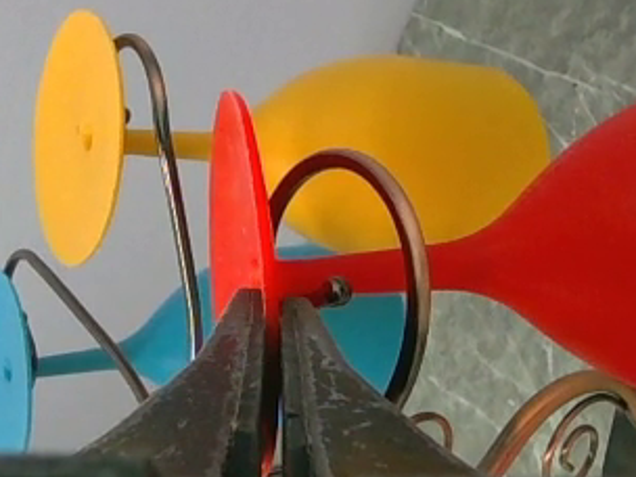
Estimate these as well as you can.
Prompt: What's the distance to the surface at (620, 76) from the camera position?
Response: 0.480 m

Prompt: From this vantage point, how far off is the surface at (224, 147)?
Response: 0.176 m

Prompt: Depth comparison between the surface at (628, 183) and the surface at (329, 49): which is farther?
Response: The surface at (329, 49)

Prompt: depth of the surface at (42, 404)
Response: 0.686 m

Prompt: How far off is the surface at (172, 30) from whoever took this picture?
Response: 0.536 m

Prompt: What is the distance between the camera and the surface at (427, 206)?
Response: 0.279 m

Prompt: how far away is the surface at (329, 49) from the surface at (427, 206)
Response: 0.356 m

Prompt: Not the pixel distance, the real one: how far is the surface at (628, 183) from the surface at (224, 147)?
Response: 0.083 m

